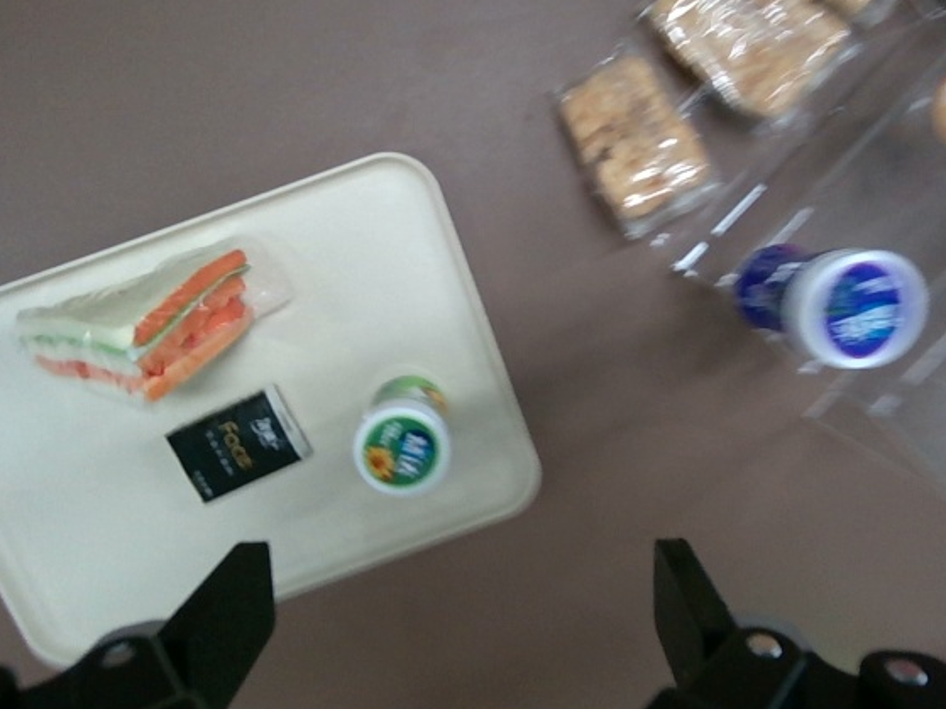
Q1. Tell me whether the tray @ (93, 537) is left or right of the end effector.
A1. Left, no doubt.

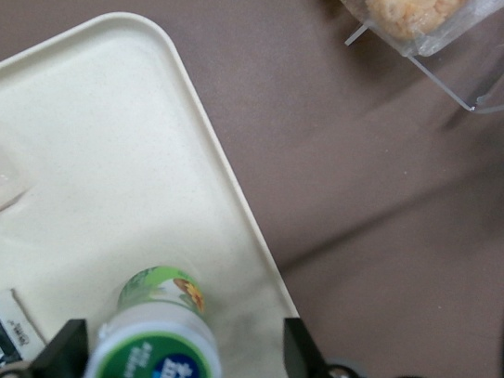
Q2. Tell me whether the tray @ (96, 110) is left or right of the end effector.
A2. Left, no doubt.

